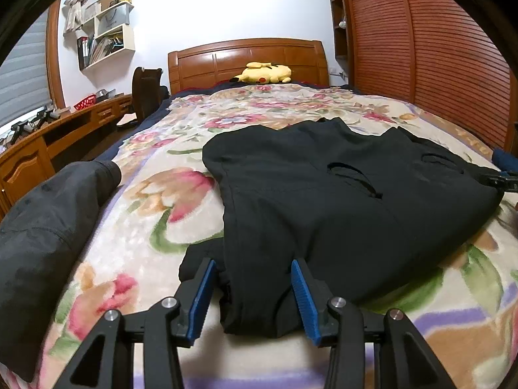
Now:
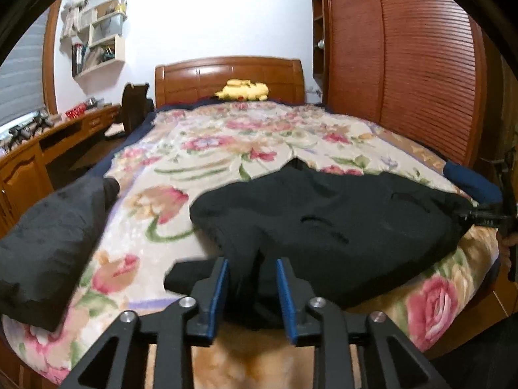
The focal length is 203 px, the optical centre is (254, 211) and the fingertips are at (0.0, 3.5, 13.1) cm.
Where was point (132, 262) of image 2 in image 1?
[125, 290]
